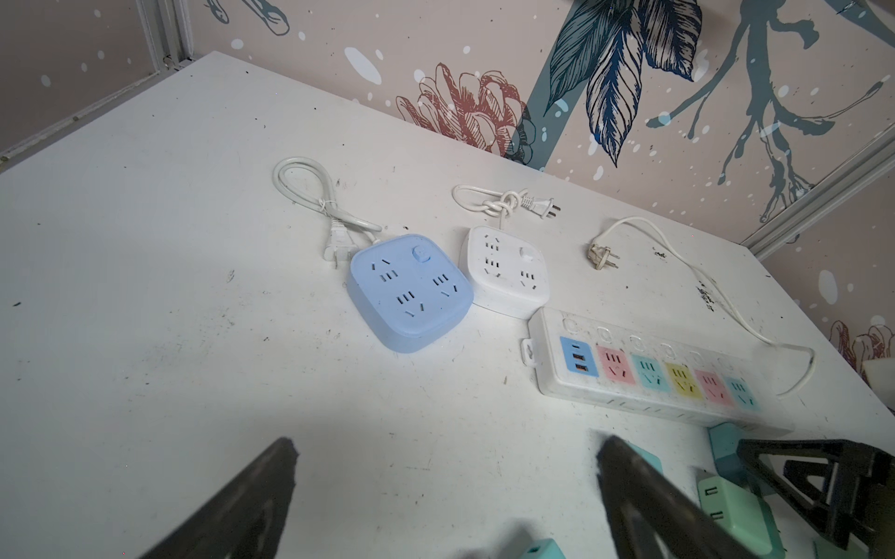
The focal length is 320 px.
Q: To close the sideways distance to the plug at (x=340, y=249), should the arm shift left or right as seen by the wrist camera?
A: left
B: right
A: A: left
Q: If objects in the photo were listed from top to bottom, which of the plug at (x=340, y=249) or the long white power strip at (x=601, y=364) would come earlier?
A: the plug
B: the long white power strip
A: A: the plug
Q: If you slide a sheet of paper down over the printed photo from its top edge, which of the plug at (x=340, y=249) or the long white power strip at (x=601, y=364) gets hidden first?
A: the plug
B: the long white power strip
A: A: the plug
